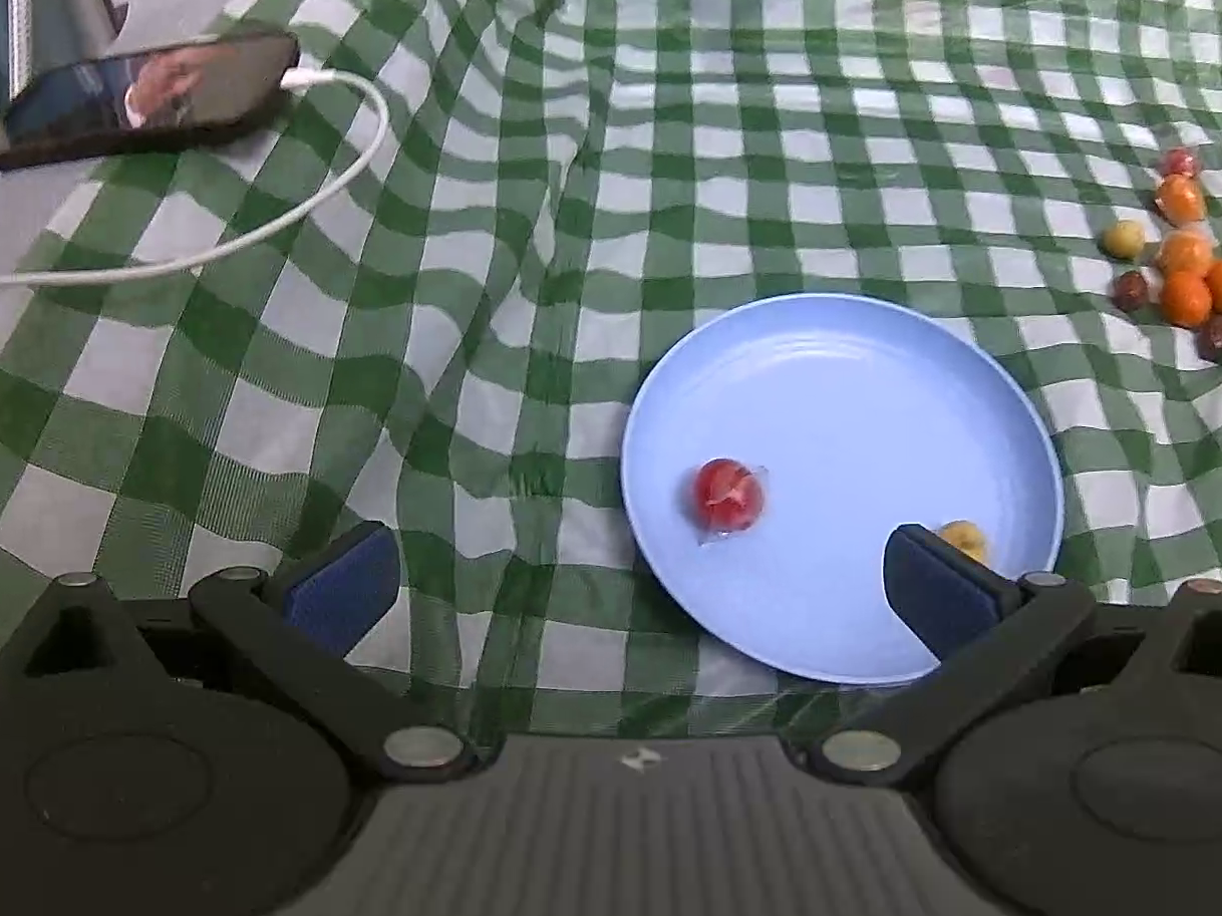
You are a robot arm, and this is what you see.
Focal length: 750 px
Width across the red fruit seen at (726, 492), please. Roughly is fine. about 3 cm
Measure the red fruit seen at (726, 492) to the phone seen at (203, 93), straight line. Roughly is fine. about 27 cm
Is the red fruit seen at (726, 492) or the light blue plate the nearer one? the red fruit
